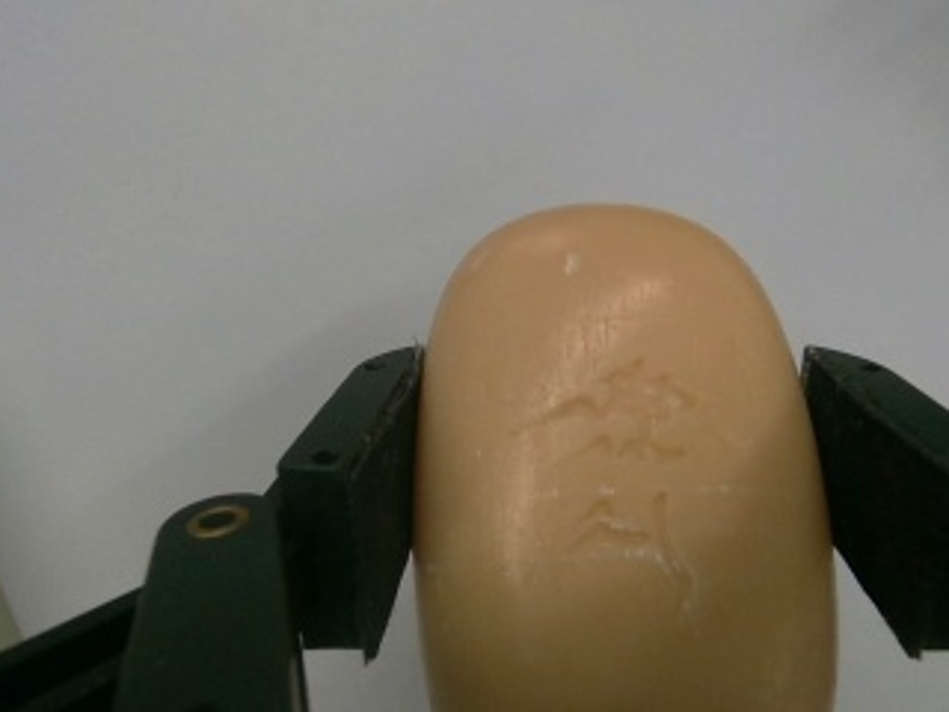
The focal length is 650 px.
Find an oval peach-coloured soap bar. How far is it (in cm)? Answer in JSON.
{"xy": [627, 565], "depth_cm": 7.2}
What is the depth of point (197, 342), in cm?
18.0
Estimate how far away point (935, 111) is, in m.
0.233
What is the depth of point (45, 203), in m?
0.201
